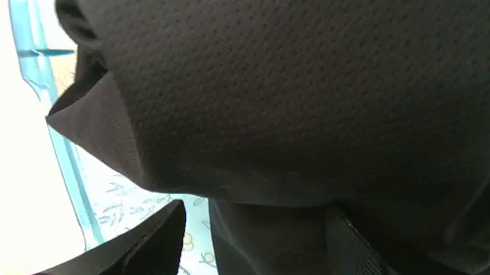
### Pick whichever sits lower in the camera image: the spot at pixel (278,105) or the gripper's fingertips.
the gripper's fingertips

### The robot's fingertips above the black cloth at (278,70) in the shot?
no

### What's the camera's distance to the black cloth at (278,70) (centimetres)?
8.4

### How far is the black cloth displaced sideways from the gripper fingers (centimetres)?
right: 0.6

